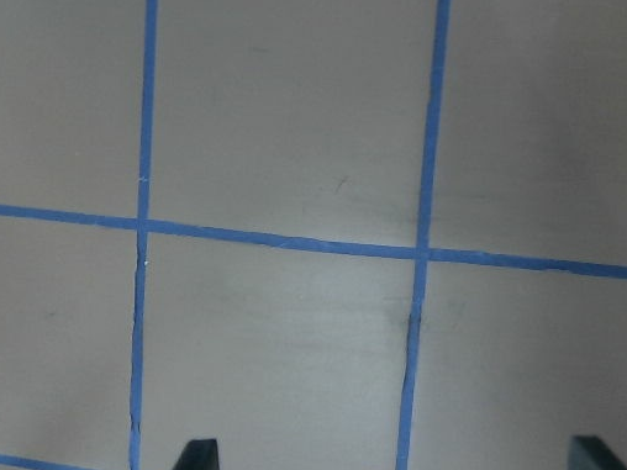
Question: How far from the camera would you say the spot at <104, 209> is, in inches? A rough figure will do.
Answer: 20 inches, roughly.

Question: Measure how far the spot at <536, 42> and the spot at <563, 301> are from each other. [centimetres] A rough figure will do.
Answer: Roughly 20 centimetres.

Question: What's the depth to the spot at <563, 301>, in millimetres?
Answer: About 440 millimetres from the camera.

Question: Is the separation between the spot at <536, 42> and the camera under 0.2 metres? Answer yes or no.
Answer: No.

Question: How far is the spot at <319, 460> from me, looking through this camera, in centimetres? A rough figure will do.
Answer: 49 centimetres.

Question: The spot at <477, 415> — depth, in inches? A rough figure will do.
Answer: I'd say 18 inches.

